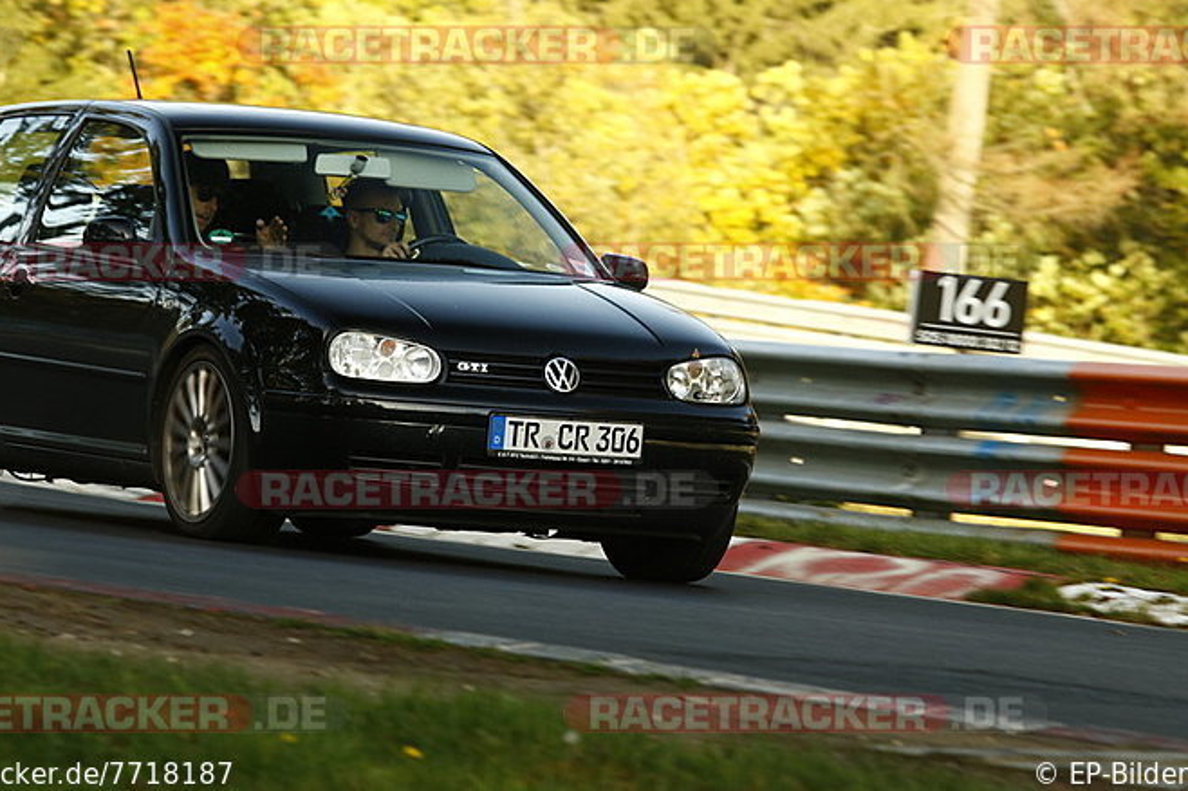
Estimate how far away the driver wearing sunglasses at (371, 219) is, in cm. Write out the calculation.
Edges: (376, 179), (376, 258)
Actual size ≈ 29.6 cm
Apparent size = 258 − 179 = 79 px
Focal length ≈ 5120 px
Distance from the camera = focal length × actual size ÷ apparent size = 5120 × 29.6 ÷ 79 = 1918.4 cm
